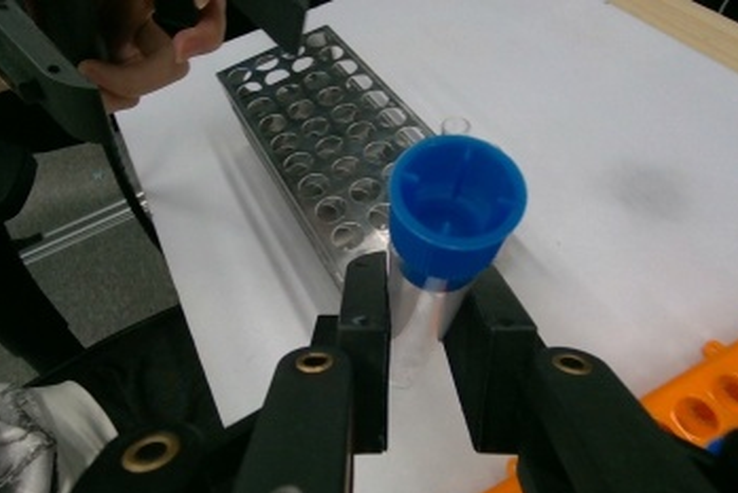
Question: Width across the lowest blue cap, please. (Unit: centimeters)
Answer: 1.8

